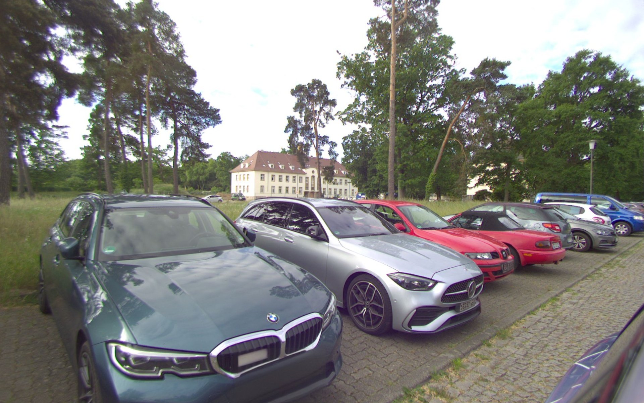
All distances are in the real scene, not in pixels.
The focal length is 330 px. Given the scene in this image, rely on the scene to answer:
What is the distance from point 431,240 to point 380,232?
0.74m

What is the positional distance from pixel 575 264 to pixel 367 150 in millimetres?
72673

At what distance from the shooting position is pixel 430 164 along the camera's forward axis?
160ft

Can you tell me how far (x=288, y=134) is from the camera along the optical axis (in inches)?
2271

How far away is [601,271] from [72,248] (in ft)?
31.8

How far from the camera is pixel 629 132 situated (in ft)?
188

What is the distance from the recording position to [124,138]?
151 ft

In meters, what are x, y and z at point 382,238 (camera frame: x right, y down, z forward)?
(0.86, 0.52, 4.37)

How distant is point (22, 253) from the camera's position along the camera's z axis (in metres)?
4.80

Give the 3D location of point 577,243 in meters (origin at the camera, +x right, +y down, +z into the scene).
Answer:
(8.20, 1.39, 10.51)

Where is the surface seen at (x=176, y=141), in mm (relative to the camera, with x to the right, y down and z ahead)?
(-18833, -7152, 44352)

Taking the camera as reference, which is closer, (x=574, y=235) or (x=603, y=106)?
(x=574, y=235)

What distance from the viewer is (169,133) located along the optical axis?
41245mm

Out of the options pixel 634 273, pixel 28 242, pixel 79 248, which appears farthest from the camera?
pixel 634 273

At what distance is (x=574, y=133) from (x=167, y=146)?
205 feet

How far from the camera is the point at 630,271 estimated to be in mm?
7343

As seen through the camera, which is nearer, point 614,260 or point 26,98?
point 26,98

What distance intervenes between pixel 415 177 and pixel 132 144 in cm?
4049

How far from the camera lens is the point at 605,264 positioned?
26.9 feet

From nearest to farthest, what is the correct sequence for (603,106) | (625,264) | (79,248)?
1. (79,248)
2. (625,264)
3. (603,106)

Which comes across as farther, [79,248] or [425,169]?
[425,169]

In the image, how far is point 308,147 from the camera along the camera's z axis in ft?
200

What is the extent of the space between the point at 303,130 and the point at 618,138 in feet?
177
